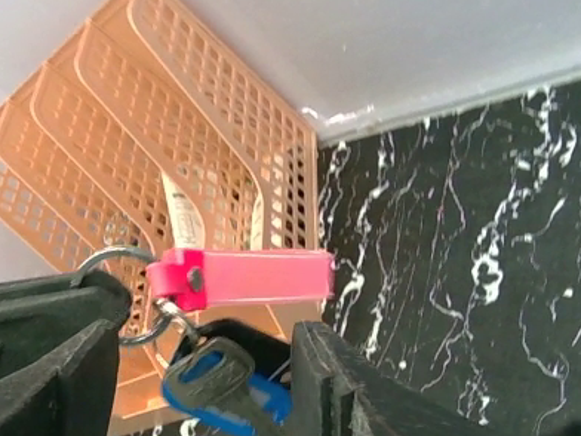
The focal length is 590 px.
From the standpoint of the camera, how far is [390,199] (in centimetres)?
58.9

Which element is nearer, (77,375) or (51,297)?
(77,375)

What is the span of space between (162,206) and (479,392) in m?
0.411

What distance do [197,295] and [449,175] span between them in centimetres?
43.3

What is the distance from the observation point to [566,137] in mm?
499

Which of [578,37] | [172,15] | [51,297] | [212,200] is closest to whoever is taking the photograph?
[51,297]

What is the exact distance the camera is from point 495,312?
0.460 metres

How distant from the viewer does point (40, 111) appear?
59.4cm

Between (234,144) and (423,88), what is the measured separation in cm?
20.3

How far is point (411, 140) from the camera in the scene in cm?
61.2

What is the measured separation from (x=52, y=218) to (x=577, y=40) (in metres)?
0.607

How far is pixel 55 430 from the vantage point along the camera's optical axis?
9.0 cm

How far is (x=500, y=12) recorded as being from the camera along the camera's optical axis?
52.3 cm

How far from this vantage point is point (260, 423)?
16.8 centimetres

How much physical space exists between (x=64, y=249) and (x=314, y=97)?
370 millimetres

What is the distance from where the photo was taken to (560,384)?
0.404 meters

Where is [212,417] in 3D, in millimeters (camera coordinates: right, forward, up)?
(-22, 163, -57)

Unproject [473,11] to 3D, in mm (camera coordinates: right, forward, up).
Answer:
(155, 528, 175)

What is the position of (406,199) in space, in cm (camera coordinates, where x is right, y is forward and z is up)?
(11.0, 57.5, 1.7)

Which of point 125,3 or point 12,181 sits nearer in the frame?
point 125,3

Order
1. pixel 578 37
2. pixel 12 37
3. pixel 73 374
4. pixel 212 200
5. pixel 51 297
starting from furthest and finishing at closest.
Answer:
pixel 12 37 > pixel 212 200 > pixel 578 37 > pixel 51 297 > pixel 73 374

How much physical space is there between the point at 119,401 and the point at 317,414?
56.5cm

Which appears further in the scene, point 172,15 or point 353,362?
point 172,15
